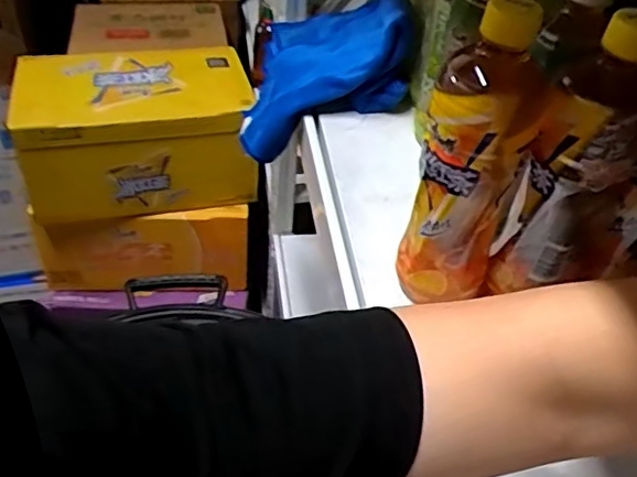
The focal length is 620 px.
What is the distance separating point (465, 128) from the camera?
352 mm

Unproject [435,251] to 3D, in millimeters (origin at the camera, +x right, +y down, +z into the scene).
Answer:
(82, 9, 435)

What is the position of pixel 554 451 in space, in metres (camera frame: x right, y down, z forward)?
(0.093, 0.084, 0.244)

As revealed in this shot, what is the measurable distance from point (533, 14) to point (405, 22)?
0.28 metres

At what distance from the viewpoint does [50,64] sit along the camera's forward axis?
3.636 ft

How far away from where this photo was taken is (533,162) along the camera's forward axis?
0.39 metres

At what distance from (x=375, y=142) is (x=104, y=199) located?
25.70 inches

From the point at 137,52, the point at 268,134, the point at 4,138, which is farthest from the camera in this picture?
the point at 4,138

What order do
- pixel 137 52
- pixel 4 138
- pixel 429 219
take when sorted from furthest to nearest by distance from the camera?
pixel 4 138
pixel 137 52
pixel 429 219

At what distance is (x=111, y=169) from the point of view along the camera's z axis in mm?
1065

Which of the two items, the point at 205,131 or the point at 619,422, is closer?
the point at 619,422

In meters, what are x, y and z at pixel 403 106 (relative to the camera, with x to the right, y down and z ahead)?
(0.088, -0.137, 0.644)

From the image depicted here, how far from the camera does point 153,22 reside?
1.28 metres

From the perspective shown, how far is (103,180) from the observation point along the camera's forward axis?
1075mm

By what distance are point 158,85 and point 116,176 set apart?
0.17 m

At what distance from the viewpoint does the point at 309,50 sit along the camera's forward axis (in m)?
0.69

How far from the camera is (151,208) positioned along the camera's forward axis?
115.0 centimetres

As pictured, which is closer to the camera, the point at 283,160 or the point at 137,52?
the point at 283,160

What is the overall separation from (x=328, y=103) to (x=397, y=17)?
104mm

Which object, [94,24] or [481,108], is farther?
[94,24]

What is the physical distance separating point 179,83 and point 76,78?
6.96 inches

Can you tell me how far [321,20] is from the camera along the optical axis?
0.74 metres
